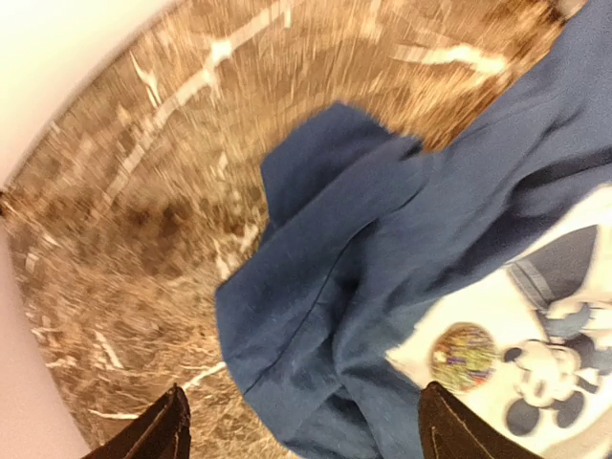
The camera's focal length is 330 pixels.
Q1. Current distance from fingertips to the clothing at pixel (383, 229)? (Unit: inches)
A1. 3.8 inches.

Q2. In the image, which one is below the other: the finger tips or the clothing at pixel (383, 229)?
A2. The finger tips.

